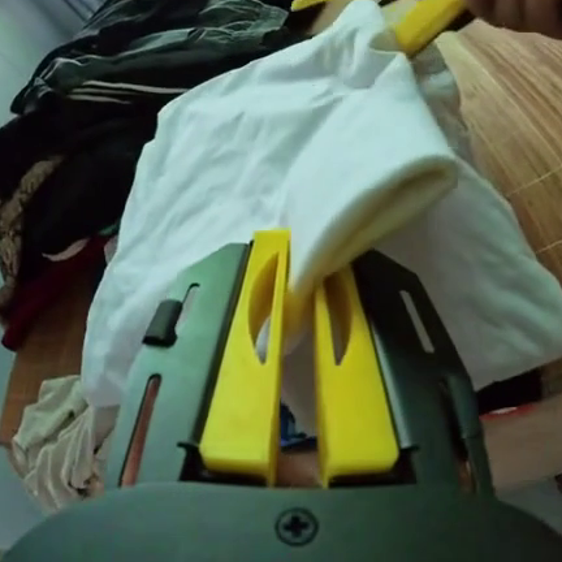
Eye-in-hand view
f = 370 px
### Please tell me the depth of point (77, 444) as seen from the camera. Reply in plain English.
Around 22.7 inches.

### Please tell me the depth of point (74, 338) as seen from the camera. Reply in plain English.
Around 29.5 inches.

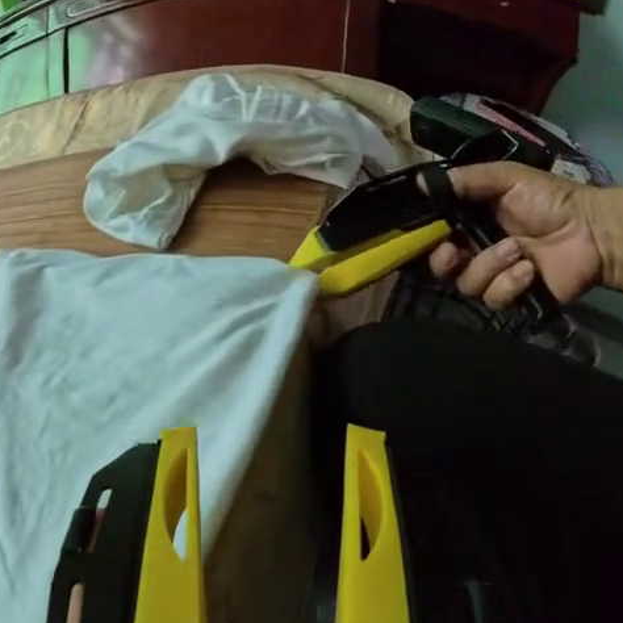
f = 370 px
### Please tell me the depth of point (500, 171) as seen from the camera. Reply in plain English.
Around 8.7 inches.

### Please tell me the depth of point (207, 435) as seen from the camera. Reply in plain English.
Around 8.3 inches.

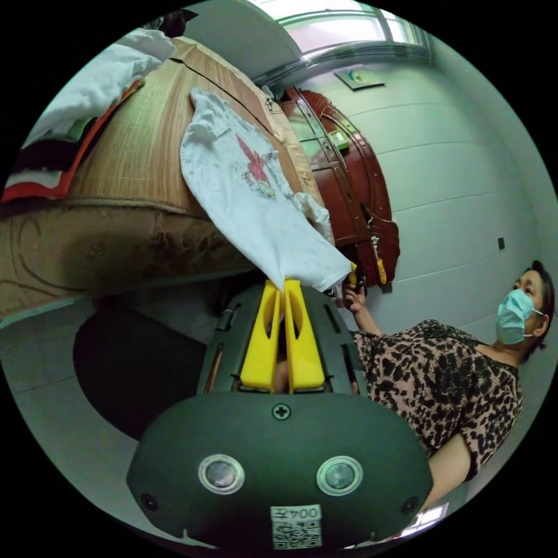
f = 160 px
### Please tell me the depth of point (377, 272) as seen from the camera. Reply in plain English.
Around 44.9 inches.

### Please tell me the depth of point (359, 186) as seen from the camera. Reply in plain English.
Around 45.9 inches.

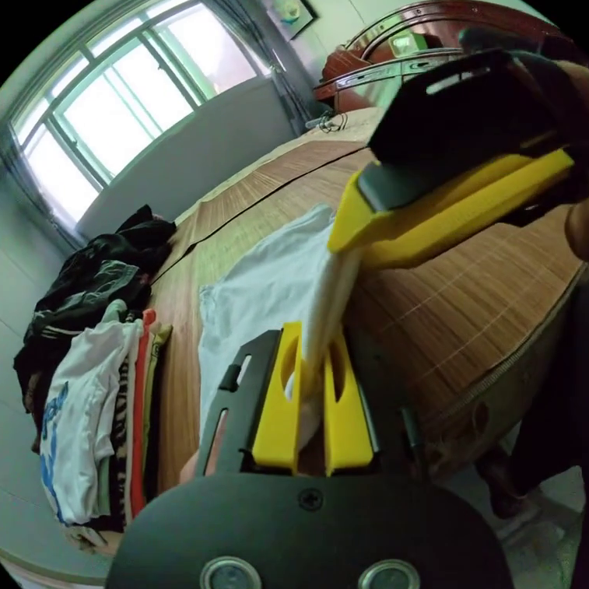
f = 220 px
### Please tell me the depth of point (353, 462) as seen from the camera. Reply in plain English.
Around 2.0 inches.

### Please tell me the depth of point (332, 141) as seen from the camera. Reply in plain English.
Around 37.7 inches.

